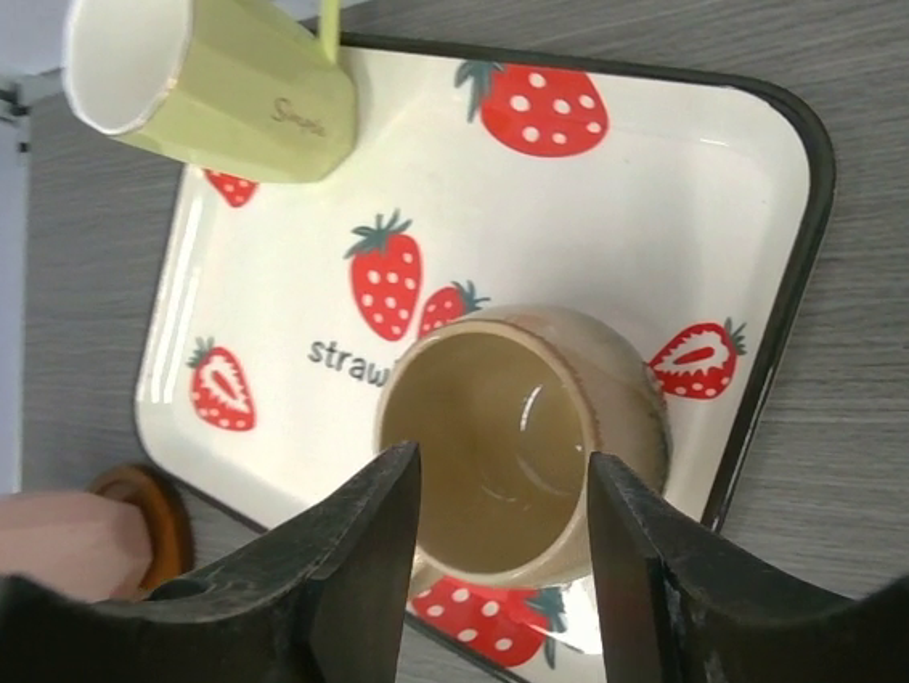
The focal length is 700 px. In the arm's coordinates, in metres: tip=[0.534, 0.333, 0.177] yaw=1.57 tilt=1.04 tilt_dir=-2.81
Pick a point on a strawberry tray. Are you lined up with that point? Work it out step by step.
Strawberry tray: pixel (604, 188)
Where the gripper would land if lowered vertically: (681, 454)
Offset right in the image ≈ -0.031 m
Offset up in the image ≈ 0.113 m
Image right, in the arm's axes = (cos(yaw), sin(yaw)) = (cos(1.57), sin(1.57)) = (0.001, 1.000)
Image up, in the arm's axes = (-sin(yaw), cos(yaw)) = (-1.000, 0.001)
Move = offset right × image right + offset up × image up = -0.031 × (0.001, 1.000) + 0.113 × (-1.000, 0.001) = (-0.113, -0.031) m
Target = tip + move = (0.534, 0.333) + (-0.113, -0.031) = (0.421, 0.302) m
Length of the move = √((-0.113)² + (-0.031)²) = 0.117 m
Lined up (within 0.02 m)? 0.117 ≥ 0.02, so no
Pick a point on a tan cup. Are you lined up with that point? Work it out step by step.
Tan cup: pixel (524, 389)
Where the gripper would land if lowered vertically: (681, 454)
Offset right in the image ≈ -0.052 m
Offset up in the image ≈ 0.025 m
Image right, in the arm's axes = (cos(yaw), sin(yaw)) = (cos(1.57), sin(1.57)) = (0.001, 1.000)
Image up, in the arm's axes = (-sin(yaw), cos(yaw)) = (-1.000, 0.001)
Move = offset right × image right + offset up × image up = -0.052 × (0.001, 1.000) + 0.025 × (-1.000, 0.001) = (-0.025, -0.052) m
Target = tip + move = (0.534, 0.333) + (-0.025, -0.052) = (0.509, 0.281) m
Length of the move = √((-0.025)² + (-0.052)²) = 0.058 m
Lined up (within 0.02 m)? 0.058 ≥ 0.02, so no
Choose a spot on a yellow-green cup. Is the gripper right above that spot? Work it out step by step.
Yellow-green cup: pixel (203, 79)
Where the gripper would land if lowered vertically: (681, 454)
Offset right in the image ≈ -0.156 m
Offset up in the image ≈ 0.144 m
Image right, in the arm's axes = (cos(yaw), sin(yaw)) = (cos(1.57), sin(1.57)) = (0.001, 1.000)
Image up, in the arm's axes = (-sin(yaw), cos(yaw)) = (-1.000, 0.001)
Move = offset right × image right + offset up × image up = -0.156 × (0.001, 1.000) + 0.144 × (-1.000, 0.001) = (-0.144, -0.156) m
Target = tip + move = (0.534, 0.333) + (-0.144, -0.156) = (0.390, 0.177) m
Length of the move = √((-0.144)² + (-0.156)²) = 0.212 m
Lined up (within 0.02 m)? 0.212 ≥ 0.02, so no
